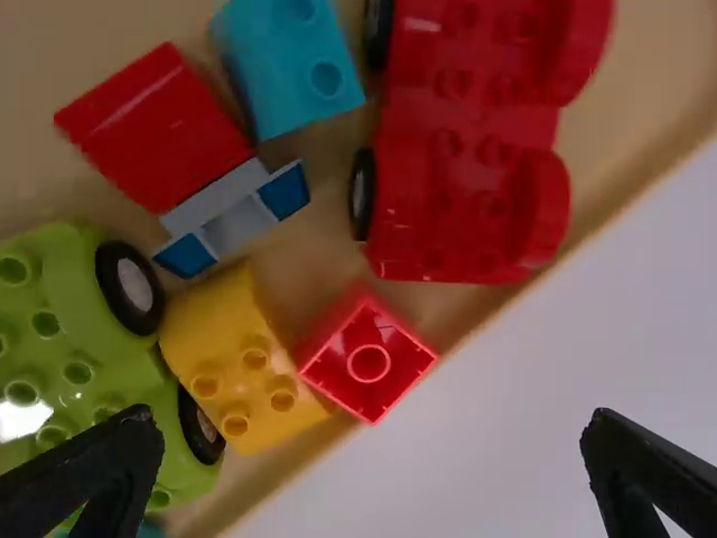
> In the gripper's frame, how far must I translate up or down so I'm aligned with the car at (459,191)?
up 39 millimeters
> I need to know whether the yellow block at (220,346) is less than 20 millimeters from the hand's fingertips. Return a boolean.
false
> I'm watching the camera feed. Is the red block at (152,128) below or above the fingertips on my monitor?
above
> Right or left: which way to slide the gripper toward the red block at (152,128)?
left
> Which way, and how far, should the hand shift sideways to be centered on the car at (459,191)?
right 25 millimeters
